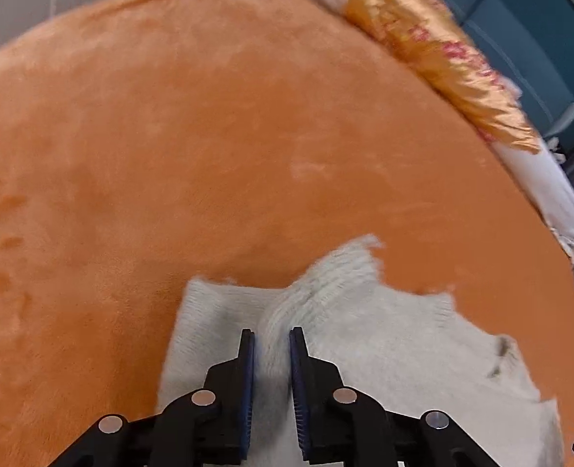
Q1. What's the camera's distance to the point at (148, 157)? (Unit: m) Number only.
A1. 0.191

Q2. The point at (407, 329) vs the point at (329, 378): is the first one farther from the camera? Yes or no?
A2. yes

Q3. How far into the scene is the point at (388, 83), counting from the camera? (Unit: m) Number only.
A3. 0.519

